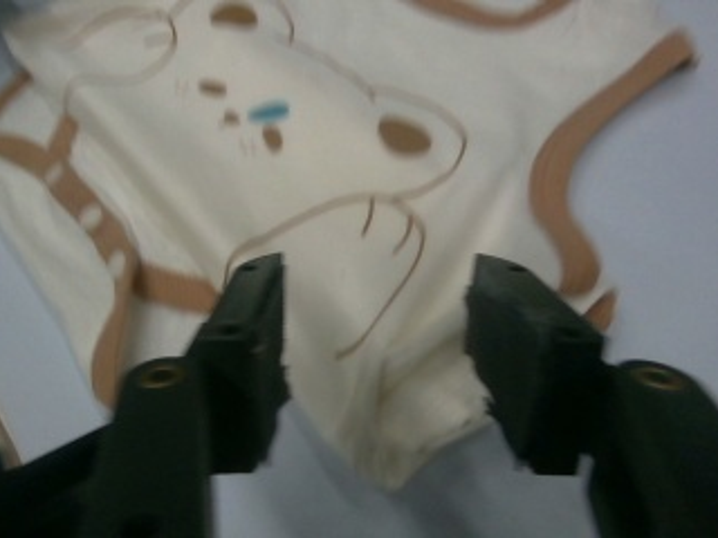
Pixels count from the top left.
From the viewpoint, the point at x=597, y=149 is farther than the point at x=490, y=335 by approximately 91 mm.
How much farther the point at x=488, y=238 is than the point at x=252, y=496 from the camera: 37 mm.
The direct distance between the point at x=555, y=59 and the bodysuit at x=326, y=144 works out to 105 mm.
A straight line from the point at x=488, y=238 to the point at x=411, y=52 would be 101 mm long.
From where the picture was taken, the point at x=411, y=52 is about 215 mm away.
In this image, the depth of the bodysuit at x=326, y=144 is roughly 188 mm.
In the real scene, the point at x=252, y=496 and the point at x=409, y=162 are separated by 123 mm, point to point.
